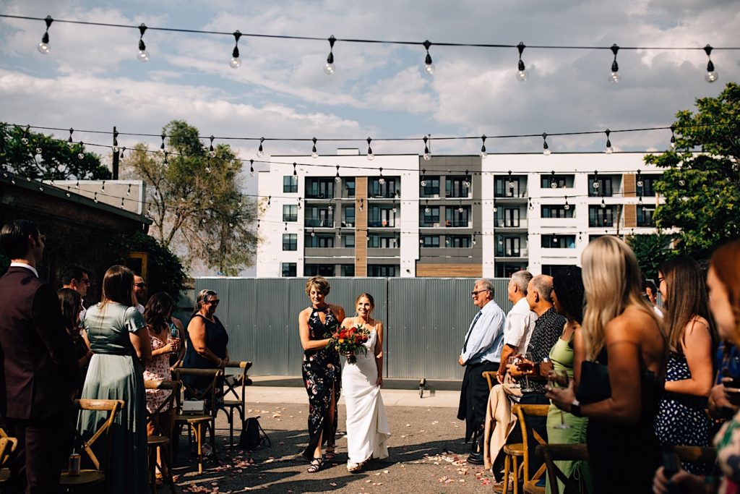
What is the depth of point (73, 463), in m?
4.574
